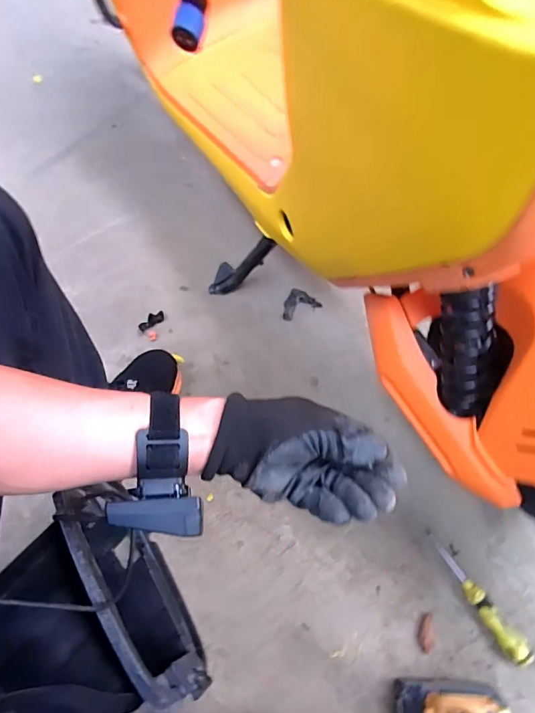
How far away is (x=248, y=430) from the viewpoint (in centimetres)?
31.5

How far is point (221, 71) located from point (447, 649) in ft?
3.336

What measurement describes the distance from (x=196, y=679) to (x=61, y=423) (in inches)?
13.62

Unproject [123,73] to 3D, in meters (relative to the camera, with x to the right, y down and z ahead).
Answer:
(-0.381, -0.725, 1.274)

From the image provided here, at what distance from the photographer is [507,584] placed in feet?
2.042

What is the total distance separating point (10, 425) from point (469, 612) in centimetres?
65.2

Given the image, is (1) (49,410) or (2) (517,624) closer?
(1) (49,410)

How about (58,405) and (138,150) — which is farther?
(138,150)

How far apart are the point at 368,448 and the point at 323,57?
342mm

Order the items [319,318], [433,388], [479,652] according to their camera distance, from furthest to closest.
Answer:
[319,318] > [479,652] > [433,388]

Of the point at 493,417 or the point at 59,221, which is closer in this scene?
the point at 493,417

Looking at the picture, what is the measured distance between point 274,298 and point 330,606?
0.559 metres

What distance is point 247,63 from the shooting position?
2.710ft

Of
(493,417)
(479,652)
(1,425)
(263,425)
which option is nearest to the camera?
(1,425)

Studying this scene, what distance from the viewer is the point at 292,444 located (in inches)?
12.24

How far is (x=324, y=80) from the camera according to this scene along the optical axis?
44.8 centimetres

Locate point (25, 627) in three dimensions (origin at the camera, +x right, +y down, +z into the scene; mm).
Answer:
(-248, 278, 411)

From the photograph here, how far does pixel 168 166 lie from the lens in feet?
3.573

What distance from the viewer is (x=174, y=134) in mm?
1132

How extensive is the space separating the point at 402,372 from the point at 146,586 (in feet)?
1.442

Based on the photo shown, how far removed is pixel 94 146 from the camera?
1107 mm

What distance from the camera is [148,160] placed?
1.084 metres

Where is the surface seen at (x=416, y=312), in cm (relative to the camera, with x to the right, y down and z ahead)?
(17.6, -4.6, 53.9)
